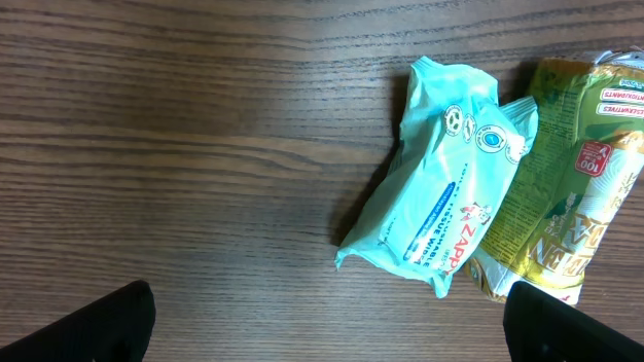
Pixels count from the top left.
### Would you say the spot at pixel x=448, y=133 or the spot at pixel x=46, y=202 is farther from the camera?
Comparing the spot at pixel x=46, y=202 and the spot at pixel x=448, y=133, the more distant object is the spot at pixel x=46, y=202.

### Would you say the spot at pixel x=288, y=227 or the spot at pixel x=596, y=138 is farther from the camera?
Comparing the spot at pixel x=596, y=138 and the spot at pixel x=288, y=227, the more distant object is the spot at pixel x=288, y=227.

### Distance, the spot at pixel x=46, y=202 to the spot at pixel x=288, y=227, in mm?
The 3D distance between the spot at pixel x=46, y=202 and the spot at pixel x=288, y=227 comes to 135 mm.

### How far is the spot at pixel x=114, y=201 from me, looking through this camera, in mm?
The camera is separated from the spot at pixel x=114, y=201 by 187 mm.

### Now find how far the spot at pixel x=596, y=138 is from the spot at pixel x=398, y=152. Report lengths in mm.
The Euclidean distance from the spot at pixel x=398, y=152 to the spot at pixel x=596, y=138 measures 89 mm.

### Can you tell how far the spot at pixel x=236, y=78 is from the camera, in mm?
The spot at pixel x=236, y=78 has a depth from the camera of 174 mm.

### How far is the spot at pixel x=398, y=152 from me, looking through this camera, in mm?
The spot at pixel x=398, y=152 lies at roughly 187 mm from the camera.

